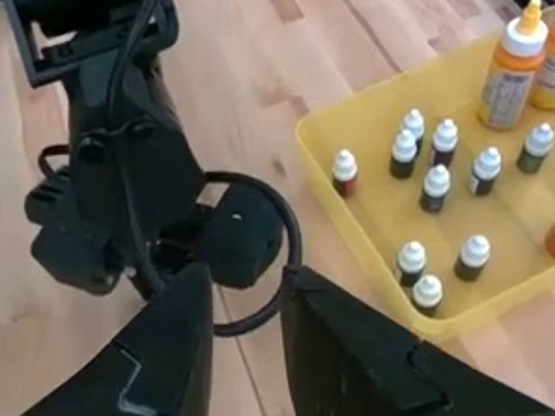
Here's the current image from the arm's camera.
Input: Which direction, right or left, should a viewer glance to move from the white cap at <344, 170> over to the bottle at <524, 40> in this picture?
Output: right
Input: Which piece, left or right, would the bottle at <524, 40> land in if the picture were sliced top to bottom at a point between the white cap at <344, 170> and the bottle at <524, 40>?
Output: right
